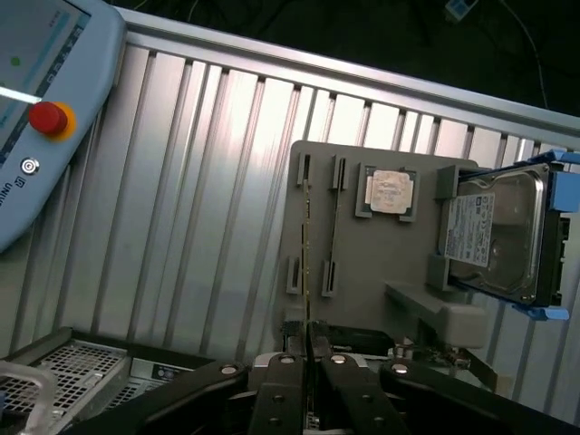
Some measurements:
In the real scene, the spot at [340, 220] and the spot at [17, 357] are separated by 317 mm, point to point.
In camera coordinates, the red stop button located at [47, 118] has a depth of 319 mm.
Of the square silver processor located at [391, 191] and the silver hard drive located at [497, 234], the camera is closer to the silver hard drive.
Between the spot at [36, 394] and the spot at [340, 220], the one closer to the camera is the spot at [36, 394].
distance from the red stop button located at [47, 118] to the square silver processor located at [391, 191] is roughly 335 mm
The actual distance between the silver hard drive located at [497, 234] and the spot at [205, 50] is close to 338 mm.
